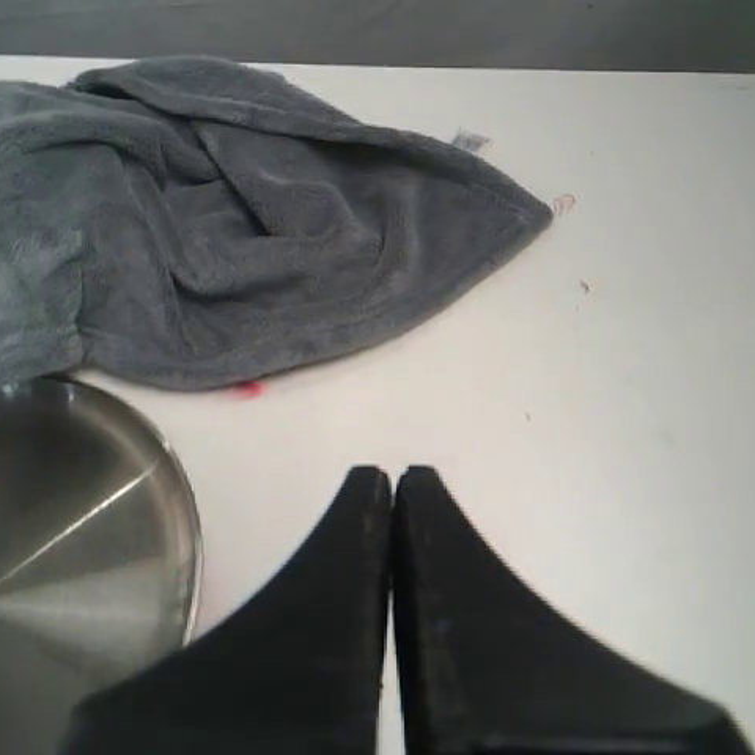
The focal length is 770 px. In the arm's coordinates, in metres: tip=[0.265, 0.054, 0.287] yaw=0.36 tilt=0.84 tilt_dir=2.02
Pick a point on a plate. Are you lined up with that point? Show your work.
Plate: at (14, 535)
Going straight down, the gripper lands at: (428, 694)
Gap right in the picture: about -0.230 m
Gap up in the picture: about 0.080 m
Picture right, in the arm's axes = (cos(yaw), sin(yaw)) = (cos(0.36), sin(0.36)) = (0.936, 0.352)
Picture up, in the arm's axes = (-sin(yaw), cos(yaw)) = (-0.352, 0.936)
Move = gap right * picture right + gap up * picture up = -0.230 * (0.936, 0.352) + 0.080 * (-0.352, 0.936) = (-0.243, -0.006) m
New position = tip + move = (0.265, 0.054) + (-0.243, -0.006) = (0.022, 0.048) m
Distance to move = sqrt((-0.243)^2 + (-0.006)^2) = 0.243 m
Lined up (within 0.02 m)? 0.243 >= 0.02, so no
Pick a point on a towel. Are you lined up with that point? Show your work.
Towel: at (195, 220)
Going straight down, the gripper lands at: (428, 694)
Gap right in the picture: about -0.154 m
Gap up in the picture: about 0.294 m
Picture right, in the arm's axes = (cos(yaw), sin(yaw)) = (cos(0.36), sin(0.36)) = (0.936, 0.352)
Picture up, in the arm's axes = (-sin(yaw), cos(yaw)) = (-0.352, 0.936)
Move = gap right * picture right + gap up * picture up = -0.154 * (0.936, 0.352) + 0.294 * (-0.352, 0.936) = (-0.248, 0.221) m
New position = tip + move = (0.265, 0.054) + (-0.248, 0.221) = (0.017, 0.275) m
Distance to move = sqrt((-0.248)^2 + 0.221^2) = 0.332 m
Lined up (within 0.02 m)? 0.332 >= 0.02, so no
